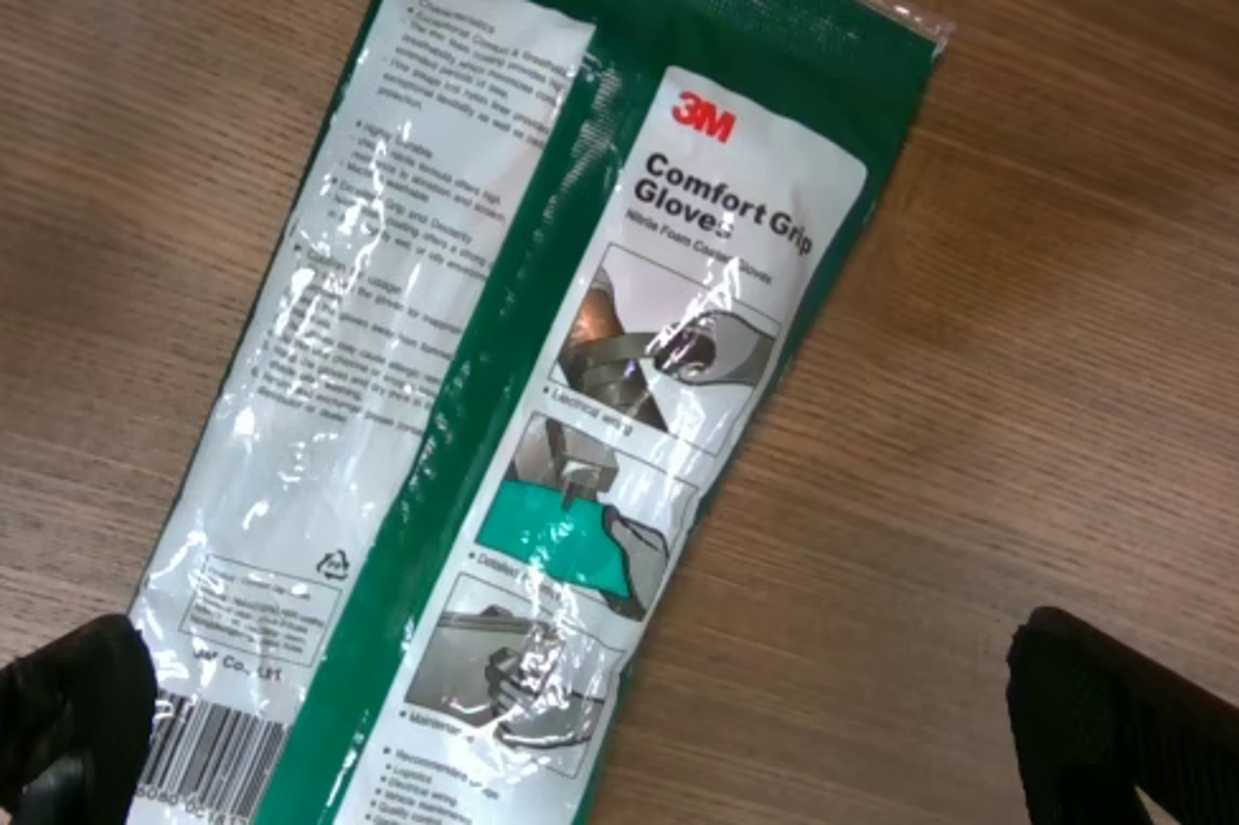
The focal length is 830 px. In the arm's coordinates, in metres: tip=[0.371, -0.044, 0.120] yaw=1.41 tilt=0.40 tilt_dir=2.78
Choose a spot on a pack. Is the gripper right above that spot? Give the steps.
Pack: at (623, 110)
Going straight down, the gripper lands at: (542, 467)
Offset right in the image ≈ 0.020 m
Offset up in the image ≈ 0.091 m
Image right, in the arm's axes = (cos(yaw), sin(yaw)) = (cos(1.41), sin(1.41)) = (0.160, 0.987)
Image up, in the arm's axes = (-sin(yaw), cos(yaw)) = (-0.987, 0.160)
Move = offset right * image right + offset up * image up = 0.020 * (0.160, 0.987) + 0.091 * (-0.987, 0.160) = (-0.087, 0.034) m
Target = tip + move = (0.371, -0.044) + (-0.087, 0.034) = (0.284, -0.010) m
Length of the move = sqrt((-0.087)^2 + 0.034^2) = 0.093 m
Lined up (within 0.02 m)? 0.093 >= 0.02, so no
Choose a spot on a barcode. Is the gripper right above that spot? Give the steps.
Barcode: at (217, 747)
Going straight down, the gripper lands at: (542, 467)
Offset right in the image ≈ -0.085 m
Offset up in the image ≈ -0.076 m
Image right, in the arm's axes = (cos(yaw), sin(yaw)) = (cos(1.41), sin(1.41)) = (0.160, 0.987)
Image up, in the arm's axes = (-sin(yaw), cos(yaw)) = (-0.987, 0.160)
Move = offset right * image right + offset up * image up = -0.085 * (0.160, 0.987) + (-0.076) * (-0.987, 0.160) = (0.061, -0.096) m
Target = tip + move = (0.371, -0.044) + (0.061, -0.096) = (0.432, -0.140) m
Length of the move = sqrt(0.061^2 + (-0.096)^2) = 0.114 m
Lined up (within 0.02 m)? 0.114 >= 0.02, so no
